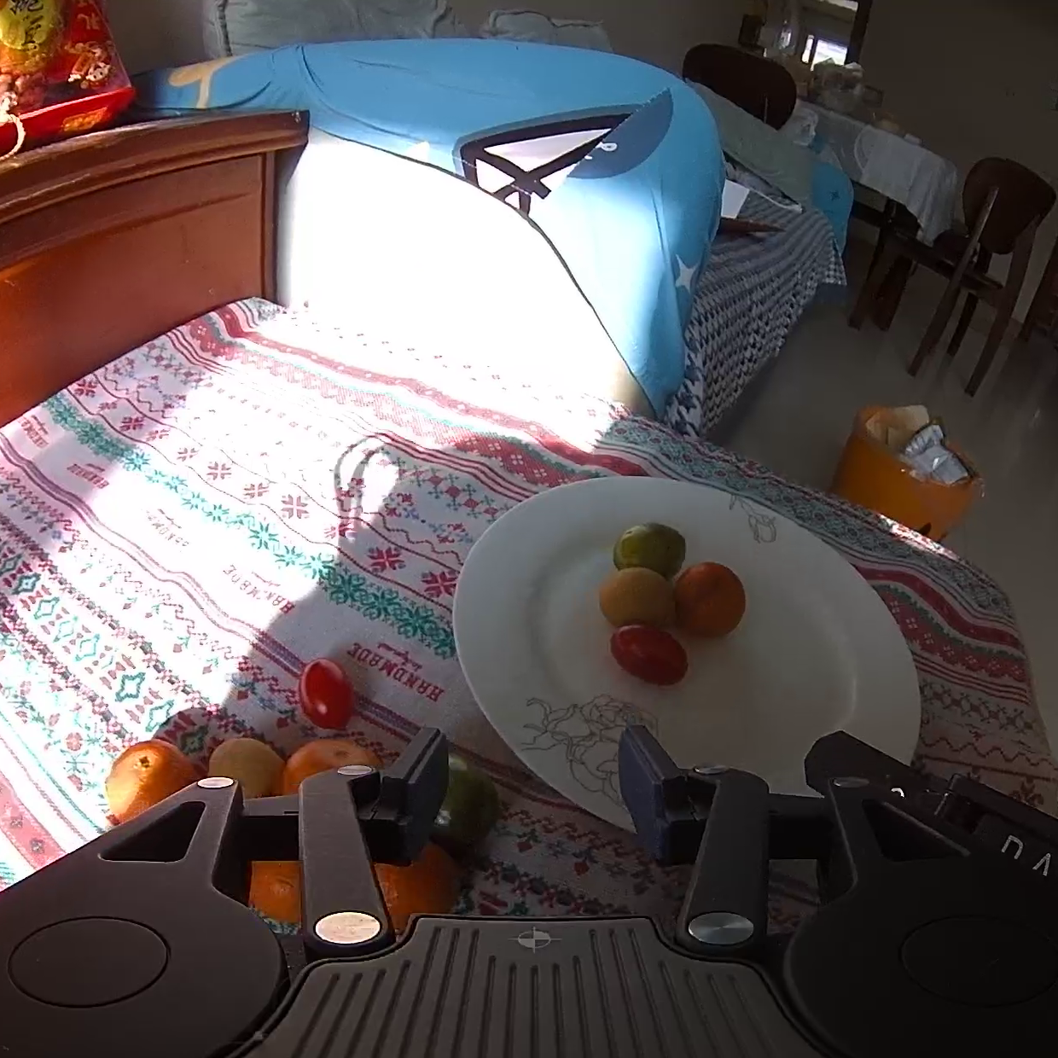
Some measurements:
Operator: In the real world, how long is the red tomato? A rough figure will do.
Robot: 32mm.
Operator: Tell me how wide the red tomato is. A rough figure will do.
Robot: 20mm.
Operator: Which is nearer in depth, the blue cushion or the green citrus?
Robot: The green citrus.
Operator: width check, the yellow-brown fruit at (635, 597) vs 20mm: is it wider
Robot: Yes.
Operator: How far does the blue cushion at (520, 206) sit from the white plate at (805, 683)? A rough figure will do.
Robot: 310mm.
